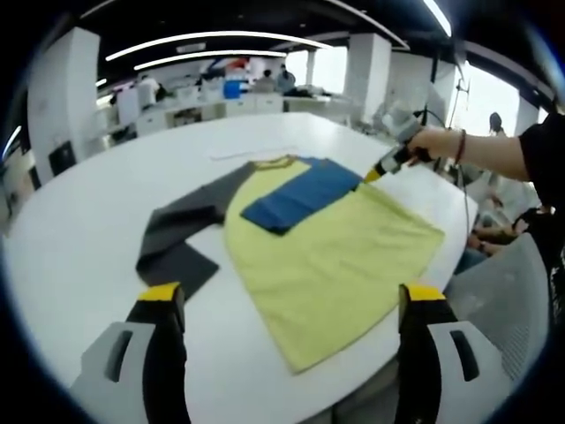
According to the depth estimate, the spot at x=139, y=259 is 21 centimeters from the camera.
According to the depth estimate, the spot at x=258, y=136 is 67 centimeters from the camera.
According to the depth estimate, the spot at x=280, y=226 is 29 centimeters from the camera.
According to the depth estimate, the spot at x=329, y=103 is 236 centimeters from the camera.
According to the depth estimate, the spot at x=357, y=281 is 22 centimeters from the camera.
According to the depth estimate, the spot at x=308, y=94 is 254 centimeters from the camera.
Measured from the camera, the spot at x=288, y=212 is 32 centimeters away.
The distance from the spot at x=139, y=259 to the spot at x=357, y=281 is 32 centimeters.
